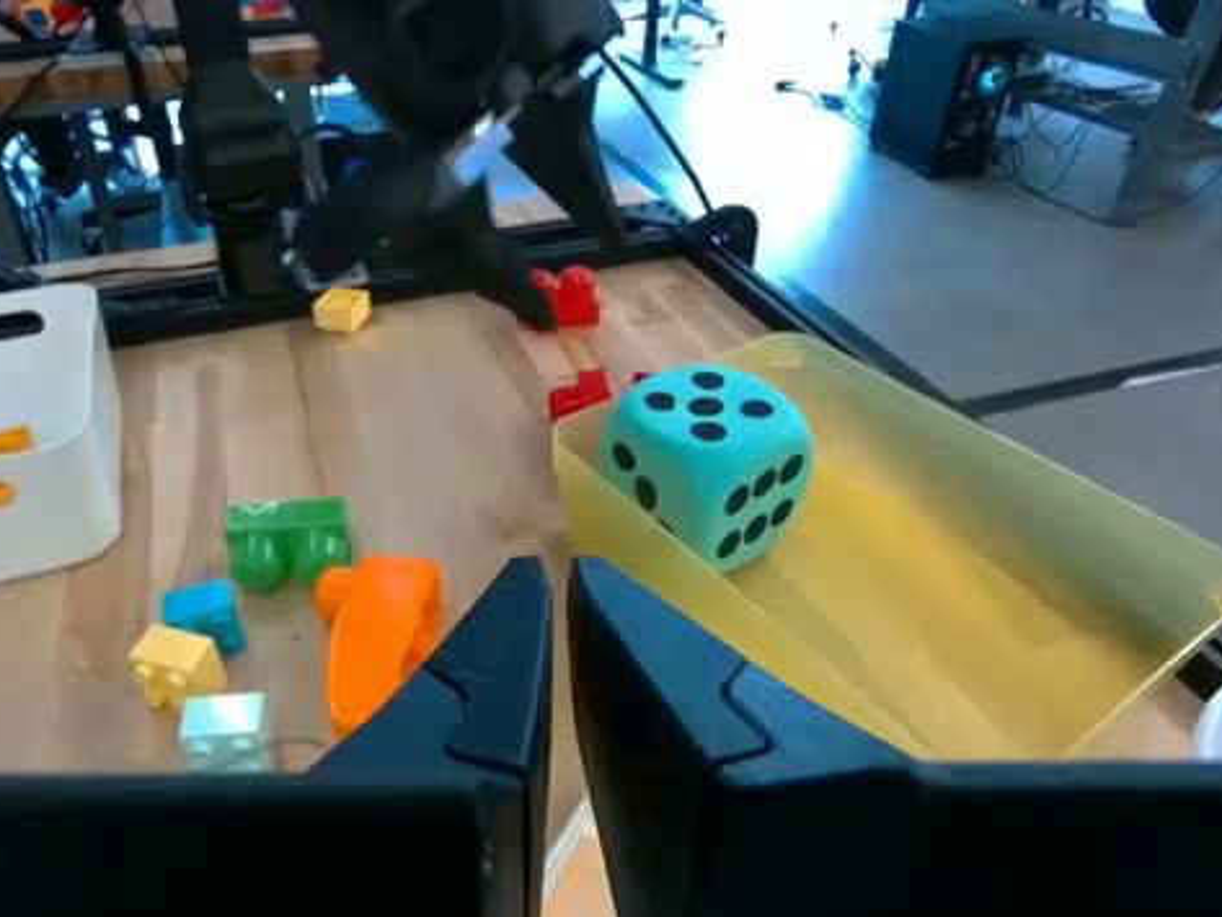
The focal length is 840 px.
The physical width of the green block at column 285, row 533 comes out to four centimetres.
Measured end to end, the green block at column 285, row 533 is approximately six centimetres.
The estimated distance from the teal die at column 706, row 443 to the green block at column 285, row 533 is twenty-one centimetres.
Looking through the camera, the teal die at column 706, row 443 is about thirty-nine centimetres away.
